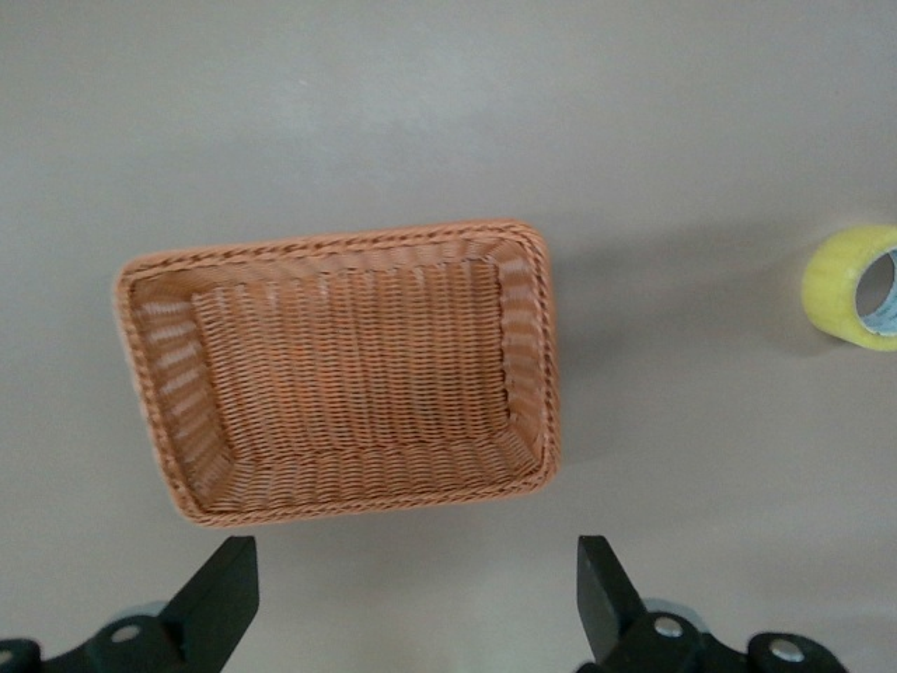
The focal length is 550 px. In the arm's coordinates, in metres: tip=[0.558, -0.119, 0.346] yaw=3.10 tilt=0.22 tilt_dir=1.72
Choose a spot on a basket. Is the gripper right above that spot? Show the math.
Basket: pixel (337, 372)
Going straight down, the gripper lands at: (424, 298)
Offset right in the picture ≈ -0.083 m
Offset up in the picture ≈ -0.068 m
Picture right, in the arm's axes = (cos(yaw), sin(yaw)) = (cos(3.10), sin(3.10)) = (-0.999, 0.042)
Picture up, in the arm's axes = (-sin(yaw), cos(yaw)) = (-0.042, -0.999)
Move = offset right × picture right + offset up × picture up = -0.083 × (-0.999, 0.042) + (-0.068) × (-0.042, -0.999) = (0.086, 0.064) m
New position = tip + move = (0.558, -0.119) + (0.086, 0.064) = (0.644, -0.055) m
Distance to move = √(0.086² + 0.064²) = 0.107 m
Lined up (within 0.02 m)? 0.107 ≥ 0.02, so no
